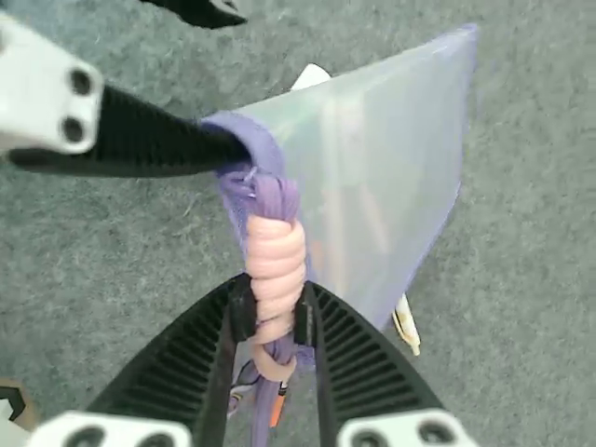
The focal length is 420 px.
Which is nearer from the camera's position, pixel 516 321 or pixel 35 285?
pixel 35 285

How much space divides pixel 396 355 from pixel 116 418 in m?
0.059

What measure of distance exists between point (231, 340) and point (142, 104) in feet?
0.238

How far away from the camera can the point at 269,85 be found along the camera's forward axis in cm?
27.3

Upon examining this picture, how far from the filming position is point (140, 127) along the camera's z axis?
122mm

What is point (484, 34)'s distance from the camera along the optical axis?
31.2 cm

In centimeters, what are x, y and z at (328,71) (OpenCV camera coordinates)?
(1.4, -10.3, 28.2)

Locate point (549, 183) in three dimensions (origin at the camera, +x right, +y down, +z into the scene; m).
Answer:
(0.202, -0.033, 0.350)

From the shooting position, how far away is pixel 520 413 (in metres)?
0.379

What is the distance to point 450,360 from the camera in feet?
1.143

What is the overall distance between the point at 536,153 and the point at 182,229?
283mm

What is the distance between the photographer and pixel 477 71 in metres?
0.315

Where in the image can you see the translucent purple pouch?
(391, 159)

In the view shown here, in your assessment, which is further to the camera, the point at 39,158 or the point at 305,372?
the point at 305,372

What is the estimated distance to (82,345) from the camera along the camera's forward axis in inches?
10.36

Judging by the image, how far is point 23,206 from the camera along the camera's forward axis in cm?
24.3

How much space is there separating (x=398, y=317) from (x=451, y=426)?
0.254m

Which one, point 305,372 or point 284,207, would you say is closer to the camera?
point 284,207
